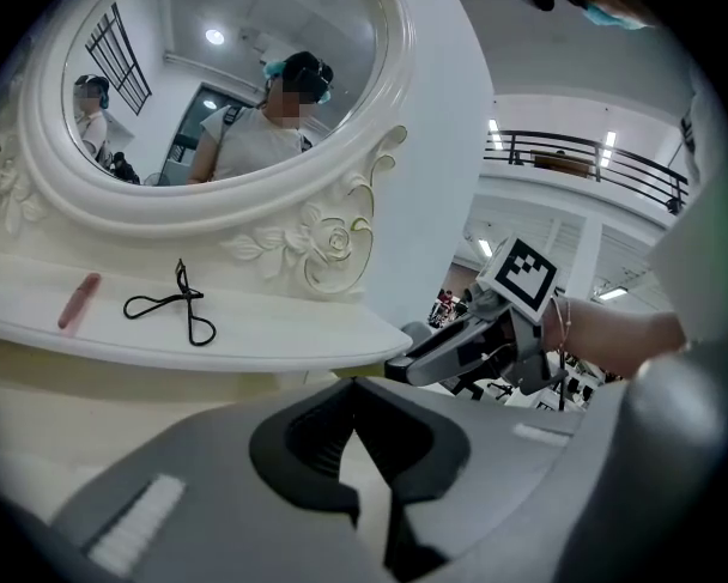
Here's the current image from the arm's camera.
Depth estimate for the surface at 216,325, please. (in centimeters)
12cm.
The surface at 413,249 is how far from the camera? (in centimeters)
About 47cm from the camera.
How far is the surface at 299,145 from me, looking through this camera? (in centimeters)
It's roughly 18cm from the lens.
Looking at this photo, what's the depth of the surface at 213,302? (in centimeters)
15cm.
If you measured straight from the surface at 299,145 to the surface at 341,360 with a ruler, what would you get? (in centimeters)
The distance is about 26cm.
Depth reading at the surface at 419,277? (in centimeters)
55cm or so.
